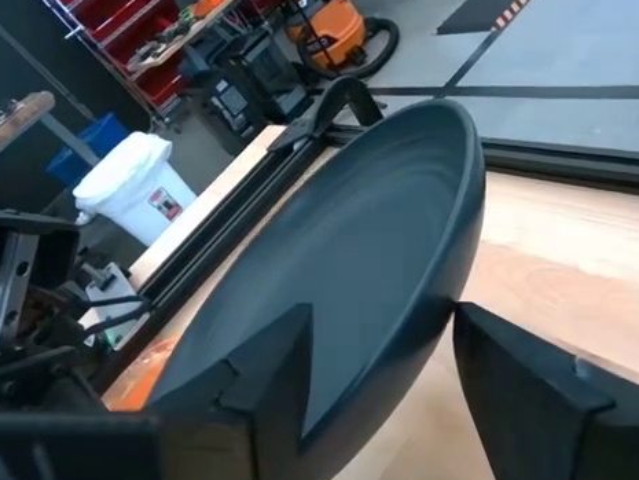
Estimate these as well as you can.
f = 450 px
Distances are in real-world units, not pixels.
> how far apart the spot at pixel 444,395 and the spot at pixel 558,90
around 69 inches
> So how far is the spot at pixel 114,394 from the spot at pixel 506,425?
around 17 inches
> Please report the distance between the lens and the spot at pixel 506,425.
around 3 inches
